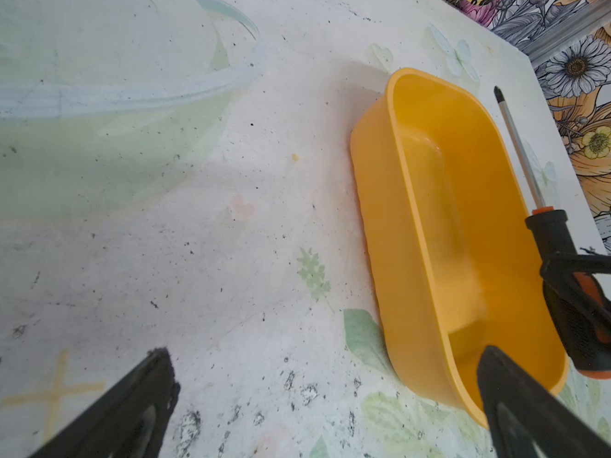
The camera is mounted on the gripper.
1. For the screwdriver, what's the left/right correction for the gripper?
15.8 centimeters right
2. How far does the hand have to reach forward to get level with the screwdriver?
6.4 centimeters
